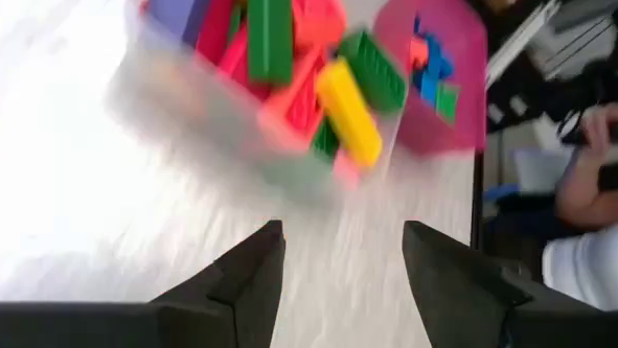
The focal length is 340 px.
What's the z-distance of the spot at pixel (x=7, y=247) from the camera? About 0.165 m from the camera.
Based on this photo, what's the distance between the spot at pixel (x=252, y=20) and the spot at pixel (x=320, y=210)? roughly 0.156 m
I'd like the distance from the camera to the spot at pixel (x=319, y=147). That's 0.233 m.
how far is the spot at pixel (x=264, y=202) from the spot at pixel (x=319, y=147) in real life 0.061 m or so.
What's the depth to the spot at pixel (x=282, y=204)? Maybe 0.265 m.
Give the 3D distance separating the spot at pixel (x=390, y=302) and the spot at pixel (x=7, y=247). roughly 0.279 m
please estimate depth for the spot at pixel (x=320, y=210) It's about 0.284 m away.
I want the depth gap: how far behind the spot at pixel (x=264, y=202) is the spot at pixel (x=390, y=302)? About 0.055 m further away.
